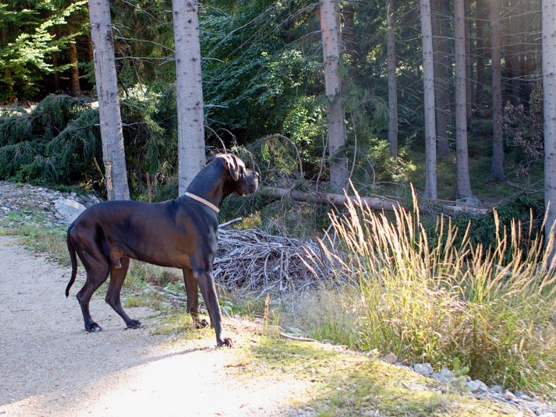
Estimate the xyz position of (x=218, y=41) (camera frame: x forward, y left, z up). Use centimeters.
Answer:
(2064, 210, 591)

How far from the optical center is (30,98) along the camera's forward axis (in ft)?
98.0

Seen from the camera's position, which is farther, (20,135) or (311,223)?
(20,135)

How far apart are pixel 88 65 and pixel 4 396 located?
1587cm

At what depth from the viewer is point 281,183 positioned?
42.2ft

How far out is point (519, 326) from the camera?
17.0 ft

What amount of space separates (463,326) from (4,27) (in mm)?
29343

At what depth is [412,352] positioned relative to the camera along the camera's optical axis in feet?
17.1

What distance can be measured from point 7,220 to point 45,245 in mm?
2755

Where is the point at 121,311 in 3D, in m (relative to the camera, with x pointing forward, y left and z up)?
(5.87, 1.57, -1.04)

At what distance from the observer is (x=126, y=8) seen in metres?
14.4

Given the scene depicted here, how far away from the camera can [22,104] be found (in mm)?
28505

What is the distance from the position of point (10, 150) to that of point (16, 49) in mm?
14432

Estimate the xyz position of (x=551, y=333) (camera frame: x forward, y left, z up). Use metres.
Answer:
(5.27, -2.48, -1.13)

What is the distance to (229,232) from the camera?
36.6 feet

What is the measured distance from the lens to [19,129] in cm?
1611

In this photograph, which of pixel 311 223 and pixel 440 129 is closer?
pixel 311 223

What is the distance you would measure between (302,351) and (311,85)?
51.3 ft

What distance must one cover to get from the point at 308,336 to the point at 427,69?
13900 millimetres

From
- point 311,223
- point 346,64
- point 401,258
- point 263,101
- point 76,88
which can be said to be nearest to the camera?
point 401,258

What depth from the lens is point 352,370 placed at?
464 centimetres

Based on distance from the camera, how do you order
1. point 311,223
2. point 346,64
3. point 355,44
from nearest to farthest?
1. point 311,223
2. point 346,64
3. point 355,44

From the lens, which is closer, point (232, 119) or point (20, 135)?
point (20, 135)
